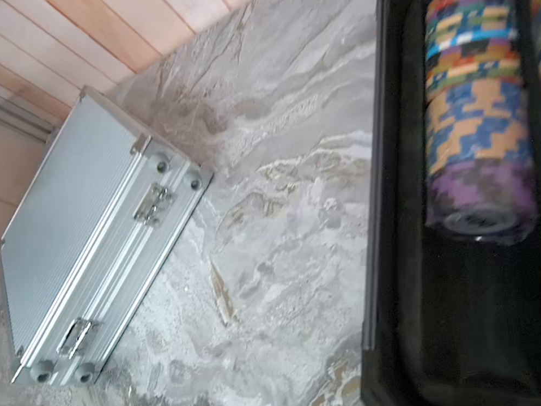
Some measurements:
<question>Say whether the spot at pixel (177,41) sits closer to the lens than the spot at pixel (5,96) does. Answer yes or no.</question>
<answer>Yes.</answer>
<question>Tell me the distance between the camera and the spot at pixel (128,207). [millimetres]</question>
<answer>About 287 millimetres.</answer>
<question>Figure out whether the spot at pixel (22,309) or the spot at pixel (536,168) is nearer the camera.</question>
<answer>The spot at pixel (536,168).</answer>
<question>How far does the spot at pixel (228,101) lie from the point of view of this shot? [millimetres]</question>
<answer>About 359 millimetres.</answer>
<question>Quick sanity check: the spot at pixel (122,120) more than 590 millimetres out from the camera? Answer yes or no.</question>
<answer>No.</answer>
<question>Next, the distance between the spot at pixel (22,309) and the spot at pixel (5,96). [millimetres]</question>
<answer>About 484 millimetres.</answer>
